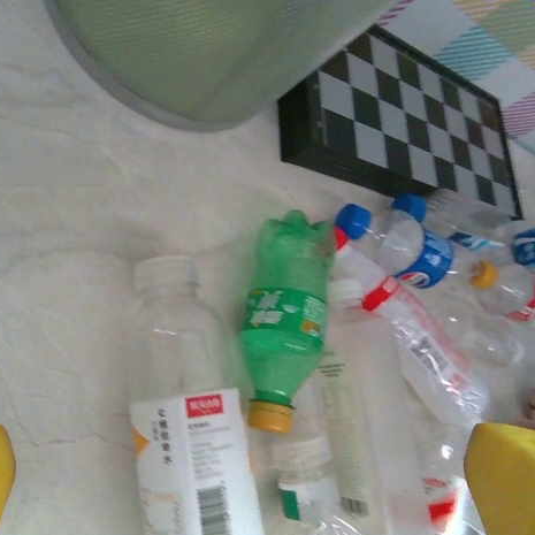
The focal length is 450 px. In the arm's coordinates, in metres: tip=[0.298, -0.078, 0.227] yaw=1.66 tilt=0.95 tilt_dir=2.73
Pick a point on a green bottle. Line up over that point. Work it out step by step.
Green bottle: pixel (283, 333)
Spot straight below the gripper: (37, 441)
Error right in the picture ≈ 0.136 m
Error up in the picture ≈ 0.067 m
Picture right, in the arm's axes = (cos(yaw), sin(yaw)) = (cos(1.66), sin(1.66)) = (-0.089, 0.996)
Picture up, in the arm's axes = (-sin(yaw), cos(yaw)) = (-0.996, -0.089)
Move = error right × picture right + error up × picture up = 0.136 × (-0.089, 0.996) + 0.067 × (-0.996, -0.089) = (-0.079, 0.129) m
Target = tip + move = (0.298, -0.078) + (-0.079, 0.129) = (0.219, 0.051) m
Distance to move = √((-0.079)² + 0.129²) = 0.151 m
Already lined up (within 0.02 m)? 0.151 ≥ 0.02, so no
